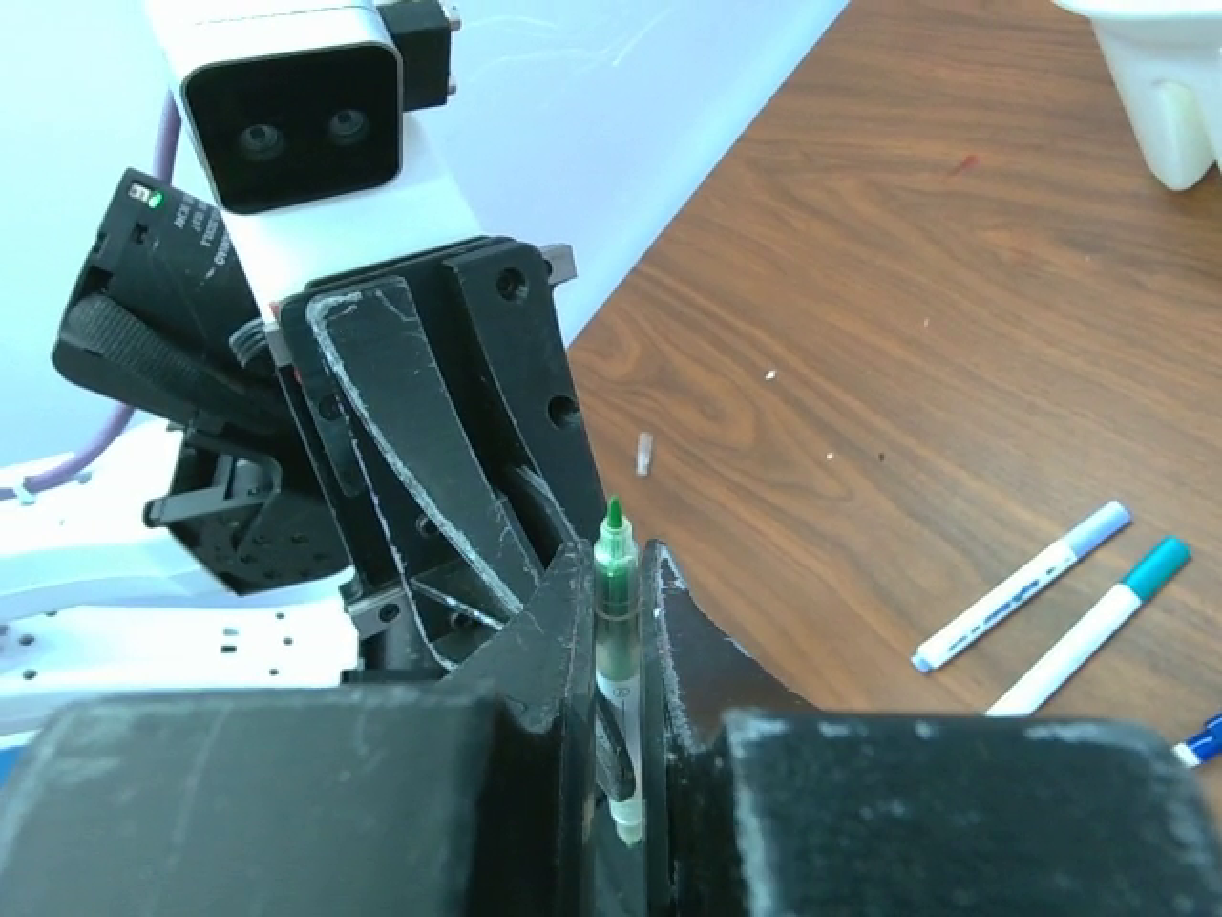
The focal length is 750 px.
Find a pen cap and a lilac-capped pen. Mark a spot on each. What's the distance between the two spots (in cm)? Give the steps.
Pen cap: at (1110, 516), depth ≈ 35.0 cm
Lilac-capped pen: at (1028, 581), depth ≈ 36.1 cm
Difference in the image plane ≈ 4.6 cm
Depth difference = 36.1 - 35.0 = 1.1 cm
Total distance = √(difference in the image plane² + depth difference²) = √(4.6² + 1.1²) = 4.7 cm
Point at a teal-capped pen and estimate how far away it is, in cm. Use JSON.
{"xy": [1165, 562], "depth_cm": 32.9}
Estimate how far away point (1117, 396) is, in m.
0.380
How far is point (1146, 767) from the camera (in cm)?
3.2
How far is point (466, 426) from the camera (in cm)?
17.5
